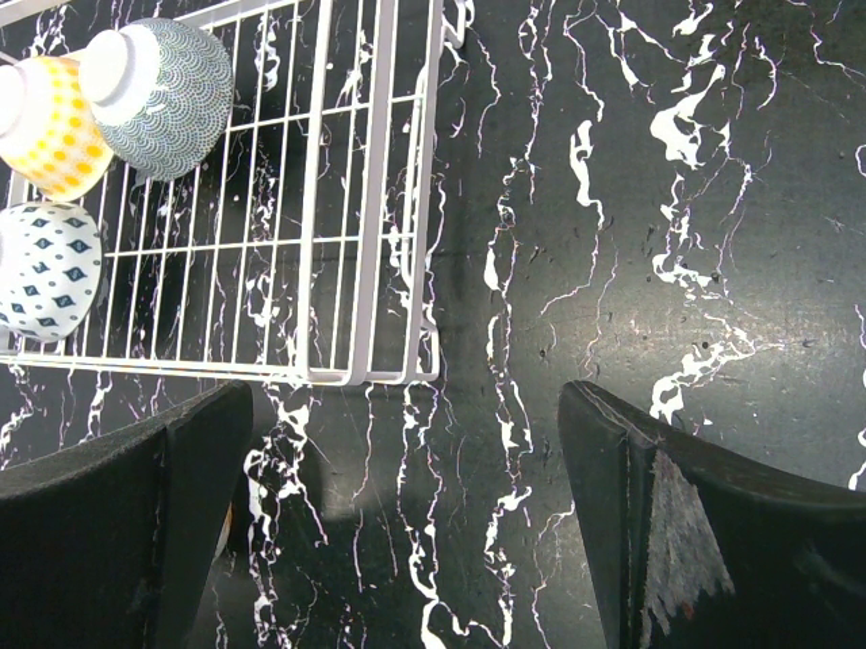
What depth does the camera see the blue-dotted white bowl seen at column 157, row 84 at in millimeters? Leave out the unit.
=> 342
What depth does the camera see the rack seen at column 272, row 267 at in millimeters? Leave out the unit.
=> 399
What depth does the camera see the yellow dotted bowl seen at column 52, row 142 at in millimeters? Leave out the unit.
=> 397
Left or right of the claw is the blue-dotted white bowl seen at column 157, row 84?
=> left
Relative to my fingertips, how far to the side is the yellow dotted bowl seen at column 52, row 142 in millimeters?
=> 275 left
